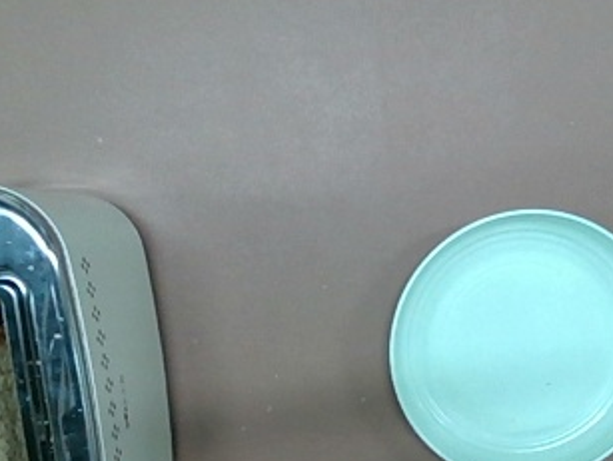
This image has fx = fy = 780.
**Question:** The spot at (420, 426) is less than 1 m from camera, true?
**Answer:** Yes

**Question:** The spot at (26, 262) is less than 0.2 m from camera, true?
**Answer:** No

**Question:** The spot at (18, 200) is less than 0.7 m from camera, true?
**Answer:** Yes

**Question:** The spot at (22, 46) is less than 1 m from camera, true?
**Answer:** Yes

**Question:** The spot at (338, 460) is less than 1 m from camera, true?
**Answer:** Yes

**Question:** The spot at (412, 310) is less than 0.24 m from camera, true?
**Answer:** No

